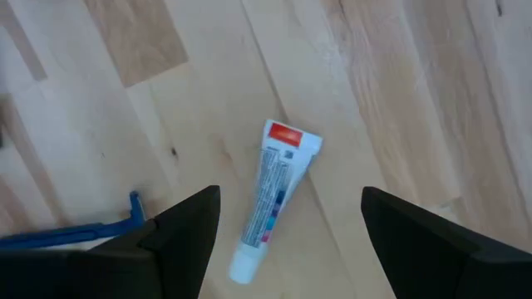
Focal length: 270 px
TCP to the small white toothpaste tube near (x=291, y=145) along tool axis	59 millimetres
